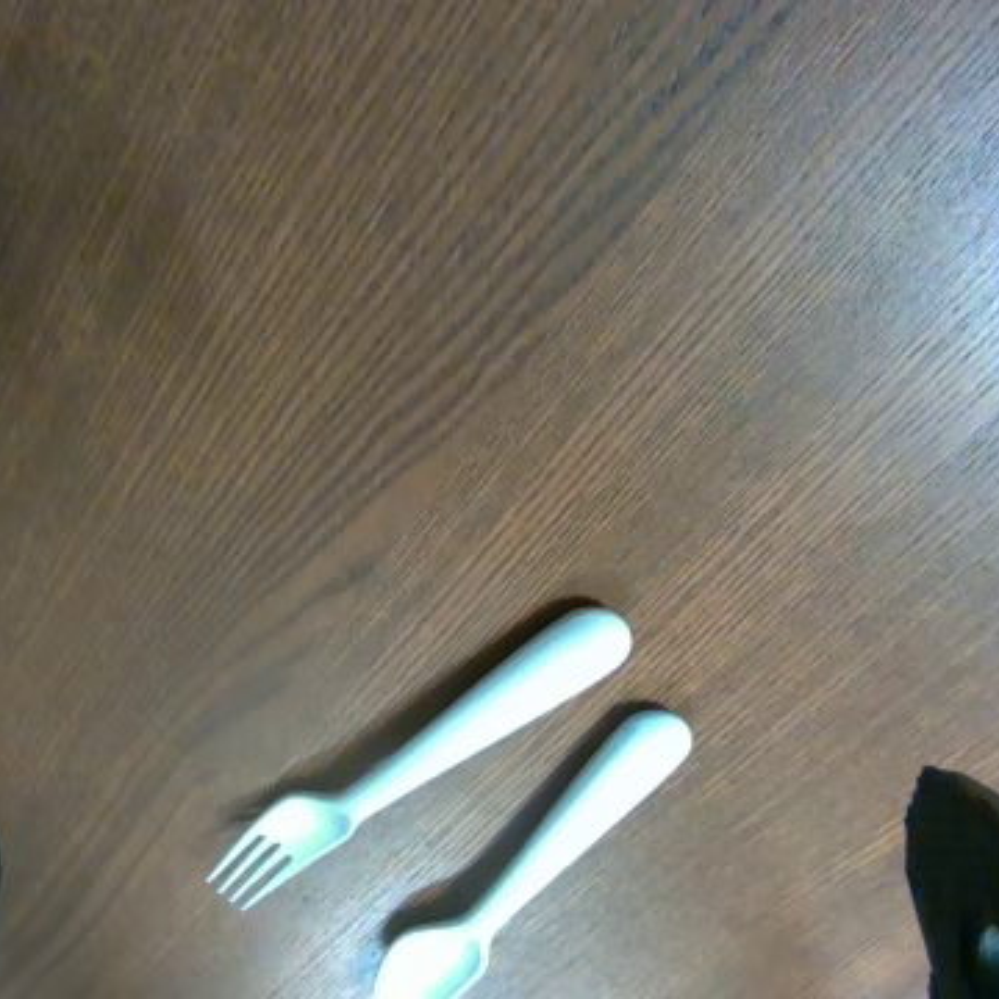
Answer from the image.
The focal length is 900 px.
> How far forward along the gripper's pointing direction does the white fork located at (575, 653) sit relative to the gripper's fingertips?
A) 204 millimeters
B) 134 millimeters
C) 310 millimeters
B) 134 millimeters
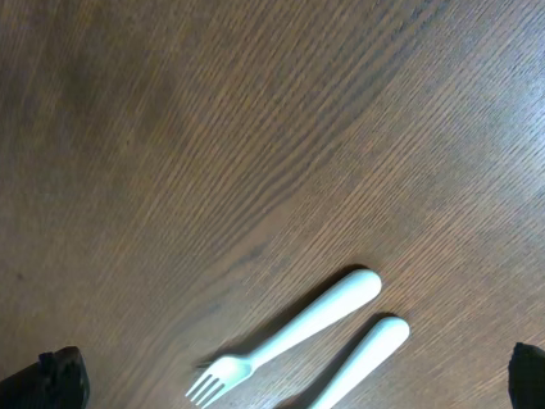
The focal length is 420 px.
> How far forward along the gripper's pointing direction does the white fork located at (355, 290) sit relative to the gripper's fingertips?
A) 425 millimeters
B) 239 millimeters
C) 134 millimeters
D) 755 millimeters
C) 134 millimeters
